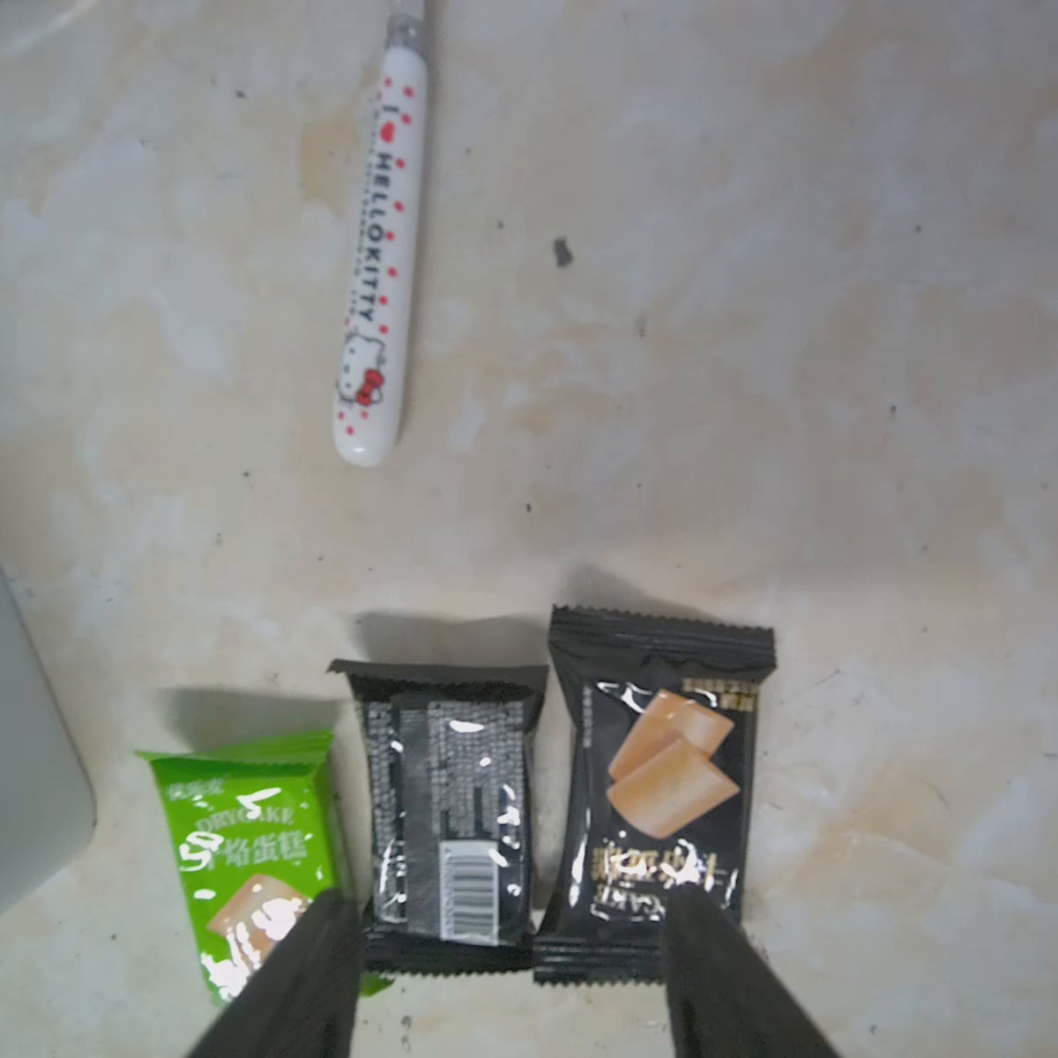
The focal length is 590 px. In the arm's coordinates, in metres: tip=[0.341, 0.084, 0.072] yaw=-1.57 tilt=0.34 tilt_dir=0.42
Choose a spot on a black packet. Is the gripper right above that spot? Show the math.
Black packet: at (664, 773)
Spot straight below the gripper: (552, 720)
Offset right in the image ≈ 0.028 m
Offset up in the image ≈ -0.004 m
Image right, in the arm's axes = (cos(yaw), sin(yaw)) = (cos(-1.57), sin(-1.57)) = (0.001, -1.000)
Image up, in the arm's axes = (-sin(yaw), cos(yaw)) = (1.000, 0.001)
Move = offset right · image right + offset up · image up = 0.028 · (0.001, -1.000) + (-0.004) · (1.000, 0.001) = (-0.004, -0.028) m
New position = tip + move = (0.341, 0.084) + (-0.004, -0.028) = (0.337, 0.056) m
Distance to move = √((-0.004)² + (-0.028)²) = 0.028 m
Lined up (within 0.02 m)? 0.028 ≥ 0.02, so no
